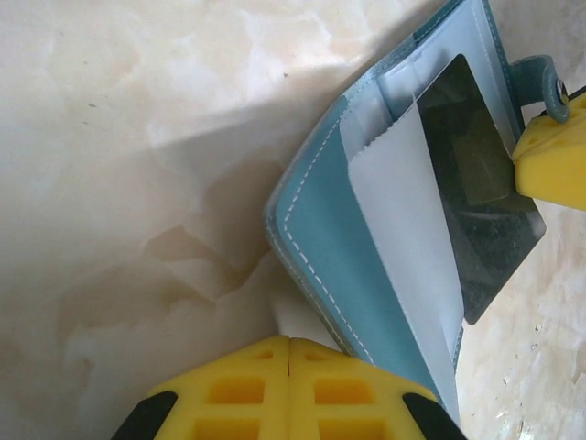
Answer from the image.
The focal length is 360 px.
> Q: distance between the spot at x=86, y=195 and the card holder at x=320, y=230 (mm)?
47 mm.
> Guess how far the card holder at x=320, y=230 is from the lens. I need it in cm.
8.0 cm.
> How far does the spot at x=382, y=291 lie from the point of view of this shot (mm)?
91 mm.
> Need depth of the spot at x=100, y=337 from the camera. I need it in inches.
2.7 in.
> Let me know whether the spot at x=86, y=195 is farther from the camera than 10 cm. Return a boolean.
False
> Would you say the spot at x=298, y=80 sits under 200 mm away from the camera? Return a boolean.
True
